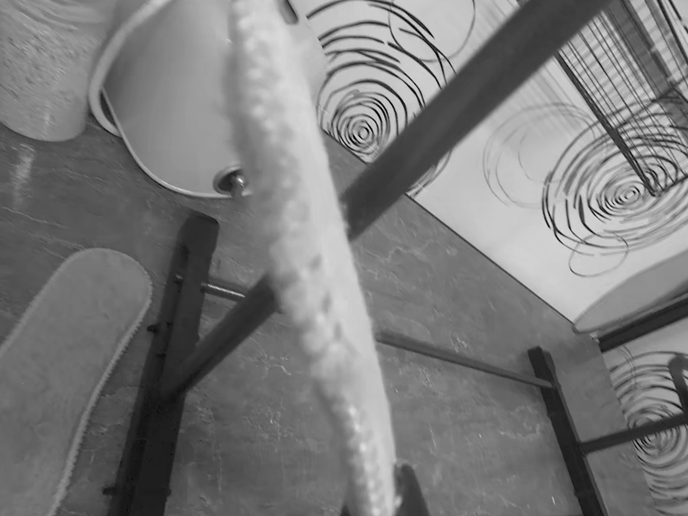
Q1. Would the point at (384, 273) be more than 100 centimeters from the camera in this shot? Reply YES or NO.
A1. NO

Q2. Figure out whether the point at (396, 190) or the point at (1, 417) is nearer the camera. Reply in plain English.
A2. Comparing the point at (1, 417) with the point at (396, 190), the nearer to the camera is the point at (396, 190).

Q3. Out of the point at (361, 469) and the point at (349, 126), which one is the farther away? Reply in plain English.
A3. Of the point at (361, 469) and the point at (349, 126), the one farther from the camera is the point at (349, 126).

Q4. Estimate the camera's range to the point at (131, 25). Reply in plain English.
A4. The estimated depth of the point at (131, 25) from the camera is 27.2 centimeters.

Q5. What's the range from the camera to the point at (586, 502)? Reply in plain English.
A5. The range from the camera to the point at (586, 502) is 51.9 centimeters.

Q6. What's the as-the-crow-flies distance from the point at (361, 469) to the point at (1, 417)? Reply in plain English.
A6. Taking depth into account, the point at (361, 469) and the point at (1, 417) are 26.6 centimeters apart.

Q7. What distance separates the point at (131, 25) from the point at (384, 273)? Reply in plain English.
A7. The actual distance between the point at (131, 25) and the point at (384, 273) is close to 35.3 centimeters.

